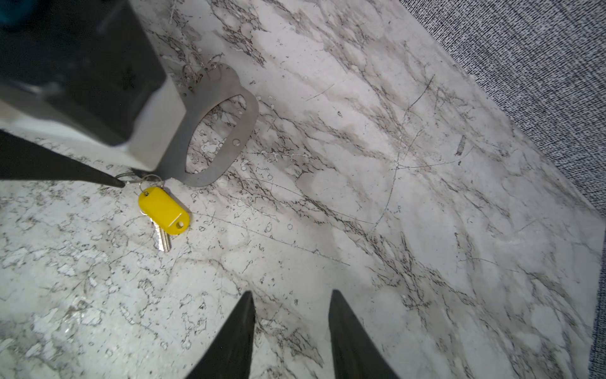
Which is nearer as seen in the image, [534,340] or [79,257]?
[79,257]

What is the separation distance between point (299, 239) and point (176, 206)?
4.73 inches

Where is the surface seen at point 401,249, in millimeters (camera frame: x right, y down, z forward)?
(127, 74, 249)

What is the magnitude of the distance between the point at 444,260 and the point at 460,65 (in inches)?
14.49

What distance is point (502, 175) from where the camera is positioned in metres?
0.34

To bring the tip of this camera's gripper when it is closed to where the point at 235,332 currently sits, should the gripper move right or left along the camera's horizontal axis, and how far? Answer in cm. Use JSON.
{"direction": "left", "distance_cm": 1.8}

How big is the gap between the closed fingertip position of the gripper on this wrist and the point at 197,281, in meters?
0.13

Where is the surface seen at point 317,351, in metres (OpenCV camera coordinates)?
(0.021, 0.146, 0.195)

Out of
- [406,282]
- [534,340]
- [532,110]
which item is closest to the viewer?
[406,282]

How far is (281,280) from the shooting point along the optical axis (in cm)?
20.3

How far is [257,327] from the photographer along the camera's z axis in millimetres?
187

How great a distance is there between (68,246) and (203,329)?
0.405 feet

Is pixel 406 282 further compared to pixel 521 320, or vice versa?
pixel 521 320

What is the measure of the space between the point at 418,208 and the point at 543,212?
248mm

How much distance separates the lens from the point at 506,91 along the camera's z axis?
399mm

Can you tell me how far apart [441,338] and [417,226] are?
0.11 metres

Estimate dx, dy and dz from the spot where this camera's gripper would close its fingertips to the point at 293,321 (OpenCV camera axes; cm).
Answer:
(0.1, 7.0, 10.2)

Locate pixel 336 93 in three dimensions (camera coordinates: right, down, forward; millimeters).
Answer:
(59, -113, 289)

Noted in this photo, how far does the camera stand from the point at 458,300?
0.823 ft

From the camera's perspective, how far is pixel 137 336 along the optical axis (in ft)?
0.54

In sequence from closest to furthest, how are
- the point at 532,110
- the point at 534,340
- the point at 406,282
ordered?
the point at 406,282
the point at 534,340
the point at 532,110

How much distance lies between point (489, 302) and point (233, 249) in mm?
316

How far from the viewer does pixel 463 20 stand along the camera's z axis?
1.257 feet

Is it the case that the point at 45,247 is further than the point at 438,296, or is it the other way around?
the point at 438,296

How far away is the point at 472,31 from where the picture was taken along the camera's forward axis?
382mm

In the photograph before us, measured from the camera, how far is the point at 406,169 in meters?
0.28

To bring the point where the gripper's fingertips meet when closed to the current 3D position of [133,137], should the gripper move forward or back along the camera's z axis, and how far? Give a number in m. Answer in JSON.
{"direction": "back", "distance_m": 0.029}
